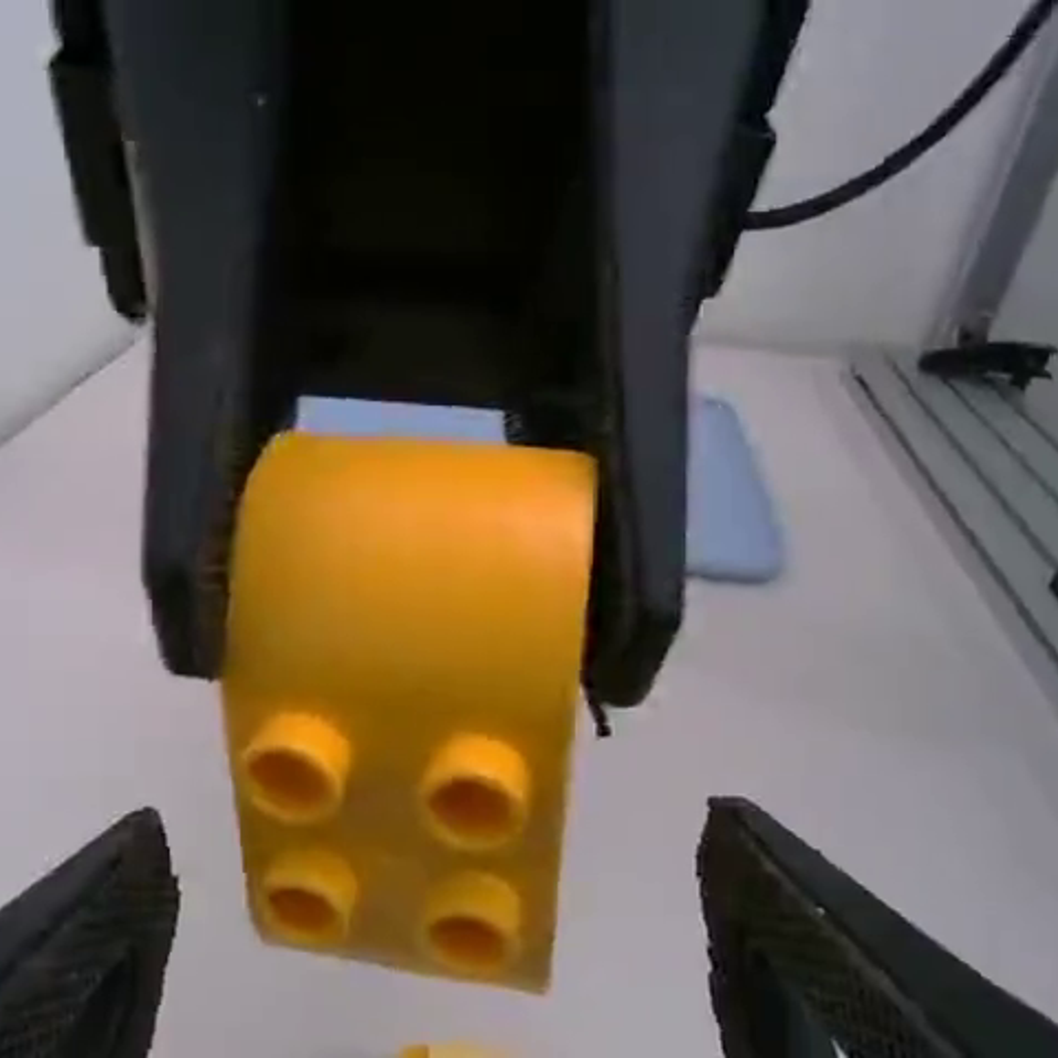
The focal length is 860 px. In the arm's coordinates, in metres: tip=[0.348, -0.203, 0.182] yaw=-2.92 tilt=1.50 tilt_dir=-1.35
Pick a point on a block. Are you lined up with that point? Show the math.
Block: at (411, 660)
Where the gripper would land if lowered straight down: (439, 849)
Error right in the image ~ -0.003 m
Error up in the image ~ -0.009 m (measured in the arm's xy plane; from this camera angle, the point appears above the landing spot)
Image right, in the arm's axes = (cos(yaw), sin(yaw)) = (cos(-2.92), sin(-2.92)) = (-0.976, -0.220)
Image up, in the arm's axes = (-sin(yaw), cos(yaw)) = (0.220, -0.976)
Move = error right * image right + error up * image up = -0.003 * (-0.976, -0.220) + (-0.009) * (0.220, -0.976) = (0.001, 0.009) m
Target = tip + move = (0.348, -0.203) + (0.001, 0.009) = (0.349, -0.194) m
Length of the move = sqrt(0.001**2 + 0.009**2) = 0.009 m
Lined up (within 0.02 m)? 0.009 < 0.02, so yes
